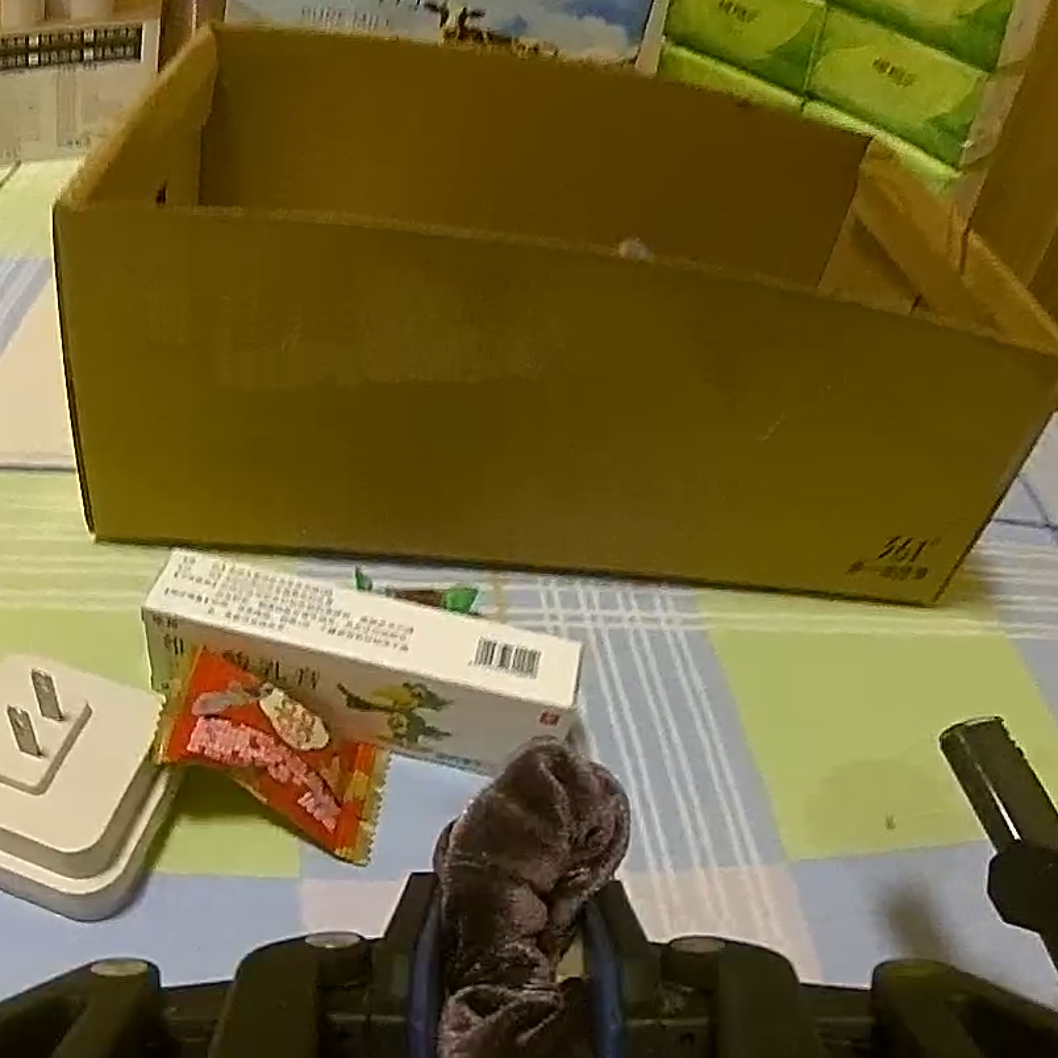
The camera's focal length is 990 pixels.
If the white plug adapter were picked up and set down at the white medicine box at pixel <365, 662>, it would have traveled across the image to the right.
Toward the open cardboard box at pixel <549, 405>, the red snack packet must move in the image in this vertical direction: up.
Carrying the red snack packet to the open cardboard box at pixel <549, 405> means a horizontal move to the right in the frame.
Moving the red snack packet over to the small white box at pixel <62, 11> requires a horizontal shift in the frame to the left.
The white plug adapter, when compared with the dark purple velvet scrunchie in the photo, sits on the left.
